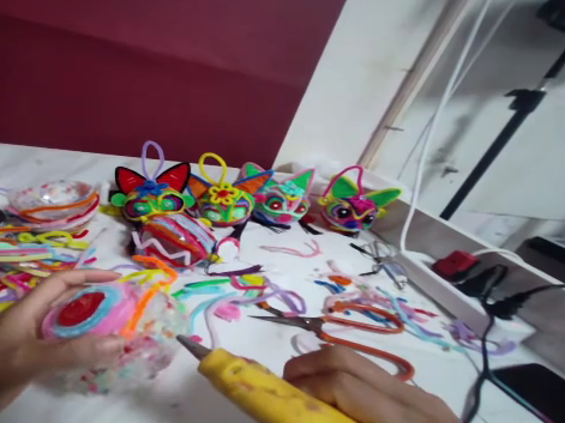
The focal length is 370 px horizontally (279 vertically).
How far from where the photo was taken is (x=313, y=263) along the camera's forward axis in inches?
21.41

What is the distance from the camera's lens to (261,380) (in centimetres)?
16.8

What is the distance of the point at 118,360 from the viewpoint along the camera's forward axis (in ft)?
0.639

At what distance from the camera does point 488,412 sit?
361mm

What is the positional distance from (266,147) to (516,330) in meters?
0.460

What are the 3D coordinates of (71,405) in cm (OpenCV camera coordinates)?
(-14.9, 18.6, 23.2)

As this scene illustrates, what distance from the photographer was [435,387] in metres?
0.373

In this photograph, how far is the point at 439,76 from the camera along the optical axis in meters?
0.715

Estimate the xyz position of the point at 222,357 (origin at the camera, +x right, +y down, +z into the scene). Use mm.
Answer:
(-29, 95, 179)

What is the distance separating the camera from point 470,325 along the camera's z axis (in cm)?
47.3

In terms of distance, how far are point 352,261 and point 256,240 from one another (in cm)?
14.3

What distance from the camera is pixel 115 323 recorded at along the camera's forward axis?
20.2 centimetres

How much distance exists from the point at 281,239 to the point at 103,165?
1.046 ft

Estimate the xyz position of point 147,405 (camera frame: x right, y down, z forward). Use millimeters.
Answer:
(-97, 190, 251)

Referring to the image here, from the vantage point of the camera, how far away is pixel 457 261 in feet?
1.782

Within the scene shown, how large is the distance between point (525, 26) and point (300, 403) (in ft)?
2.393

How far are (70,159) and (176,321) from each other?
0.453 metres

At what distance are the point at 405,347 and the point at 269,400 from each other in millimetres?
293
